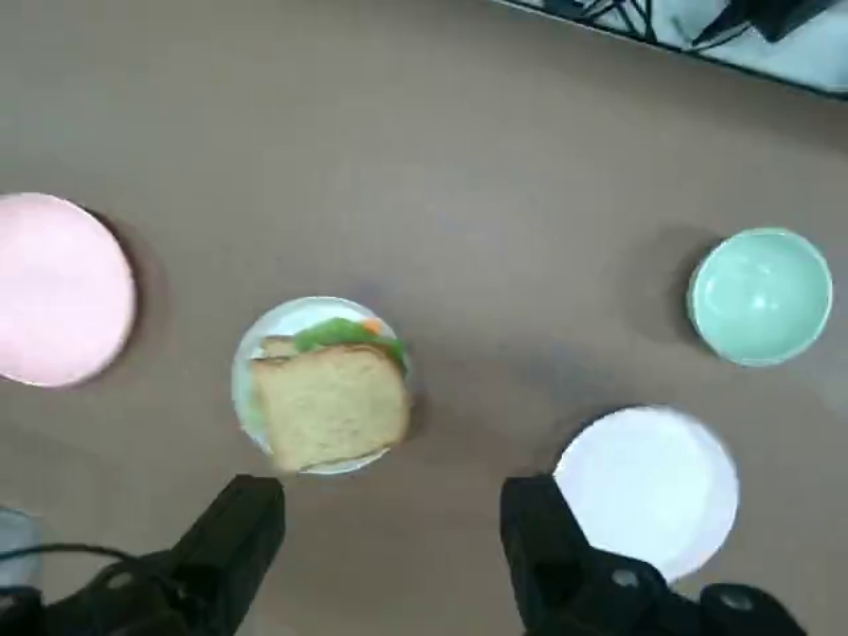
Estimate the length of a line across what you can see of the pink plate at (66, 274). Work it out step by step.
Physical span ≈ 18.9 cm
Edge pixels: (67, 202), (67, 384)
Apparent span = 384 − 202 = 182 px
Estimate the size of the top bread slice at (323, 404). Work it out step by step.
Physical span ≈ 13.4 cm
Edge pixels: (265, 418), (404, 386)
Apparent span = √((404 − 265)² + (418 − 386)²) = 143 px
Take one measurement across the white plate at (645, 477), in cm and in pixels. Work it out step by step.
Physical span ≈ 18.0 cm
Edge pixels: (570, 445), (732, 526)
Apparent span = √((732 − 570)² + (526 − 445)²) = 181 px
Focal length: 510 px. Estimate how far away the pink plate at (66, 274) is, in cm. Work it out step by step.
Distance from the camera = focal length × physical span / apparent span = 510 × 18.9 / 182 = 53.0 cm
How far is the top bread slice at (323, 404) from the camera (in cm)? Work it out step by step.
Distance from the camera = focal length × physical span / apparent span = 510 × 13.4 / 143 = 47.8 cm
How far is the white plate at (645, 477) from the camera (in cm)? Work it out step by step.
Distance from the camera = focal length × physical span / apparent span = 510 × 18.0 / 181 = 50.7 cm
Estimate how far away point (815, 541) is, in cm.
52.1
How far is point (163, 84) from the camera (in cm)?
52.2
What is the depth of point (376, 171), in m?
0.516
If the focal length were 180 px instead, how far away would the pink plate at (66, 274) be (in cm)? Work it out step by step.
Distance from the camera = focal length × physical span / apparent span = 180 × 18.9 / 182 = 18.7 cm
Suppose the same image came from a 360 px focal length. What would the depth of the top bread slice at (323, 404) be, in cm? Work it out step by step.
Distance from the camera = focal length × physical span / apparent span = 360 × 13.4 / 143 = 33.7 cm
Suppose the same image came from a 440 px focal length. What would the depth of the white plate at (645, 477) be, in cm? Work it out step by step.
Distance from the camera = focal length × physical span / apparent span = 440 × 18.0 / 181 = 43.8 cm
